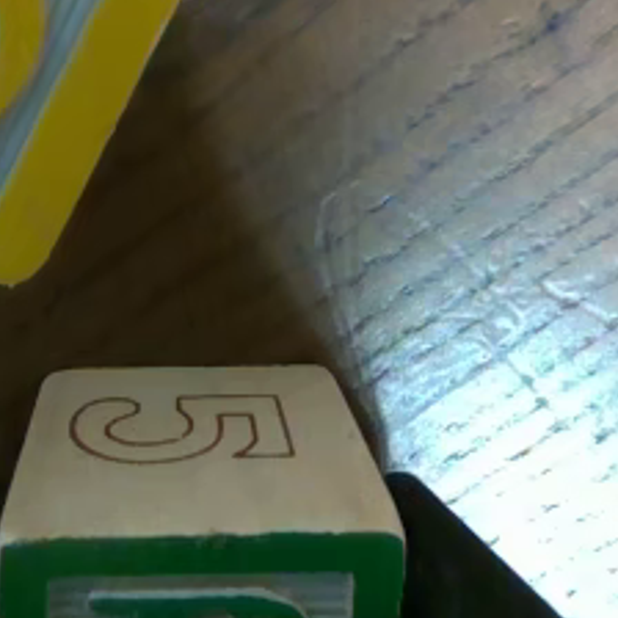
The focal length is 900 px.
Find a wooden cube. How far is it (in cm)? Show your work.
Pixel: (202, 528)
Endpoints: (1, 535), (401, 535)
Span in the image = 401 - 1 = 400 px
Physical span: about 3.0 cm
Depth = focal length * physical span / span in the image = 900 * 3.0 / 400 = 6.8 cm
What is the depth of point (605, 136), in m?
0.09
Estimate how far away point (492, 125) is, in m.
0.09
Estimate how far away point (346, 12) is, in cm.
8.5
